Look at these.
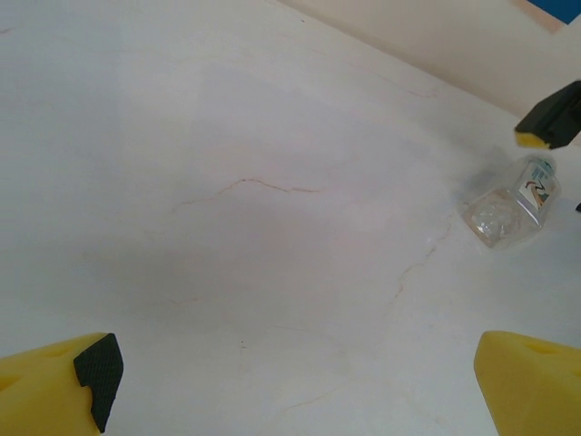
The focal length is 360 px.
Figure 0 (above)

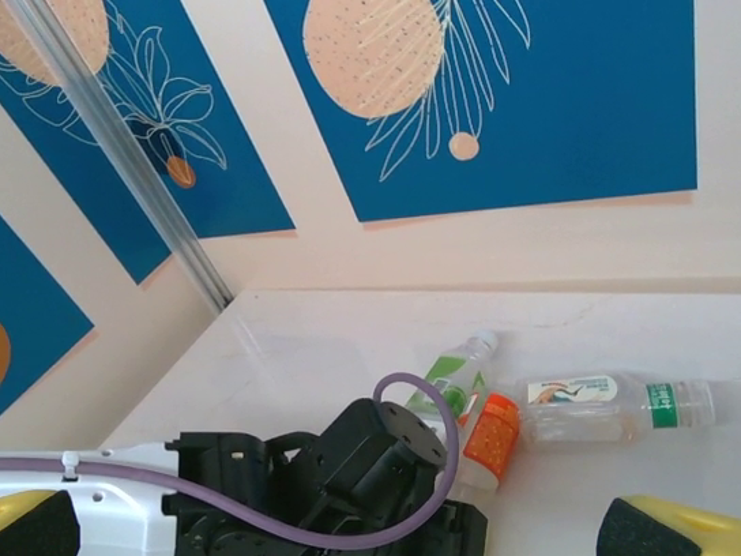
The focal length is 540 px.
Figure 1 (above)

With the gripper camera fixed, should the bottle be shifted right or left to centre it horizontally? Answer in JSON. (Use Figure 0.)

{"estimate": "left"}

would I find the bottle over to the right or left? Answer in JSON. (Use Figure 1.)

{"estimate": "right"}

